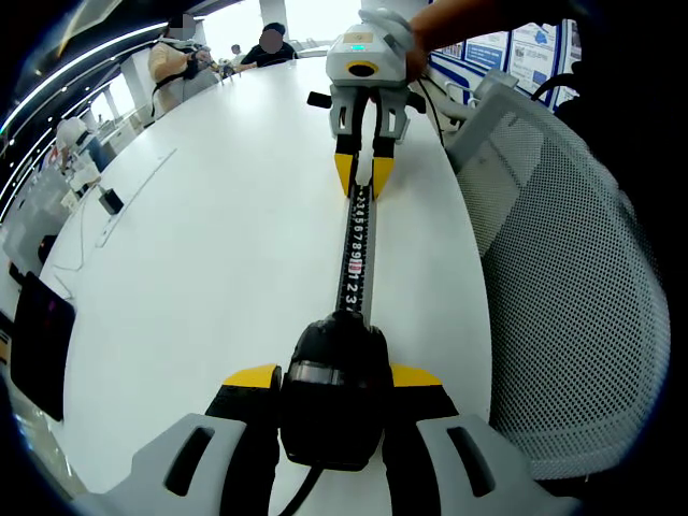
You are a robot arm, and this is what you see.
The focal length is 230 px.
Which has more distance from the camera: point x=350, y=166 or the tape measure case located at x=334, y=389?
point x=350, y=166
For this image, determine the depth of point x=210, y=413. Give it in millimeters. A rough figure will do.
approx. 60 mm
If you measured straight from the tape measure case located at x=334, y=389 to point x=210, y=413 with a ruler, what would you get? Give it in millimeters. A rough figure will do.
approx. 49 mm
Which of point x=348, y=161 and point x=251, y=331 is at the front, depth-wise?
point x=251, y=331
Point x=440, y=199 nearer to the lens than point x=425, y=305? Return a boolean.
false
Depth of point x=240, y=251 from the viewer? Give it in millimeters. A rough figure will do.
approx. 225 mm
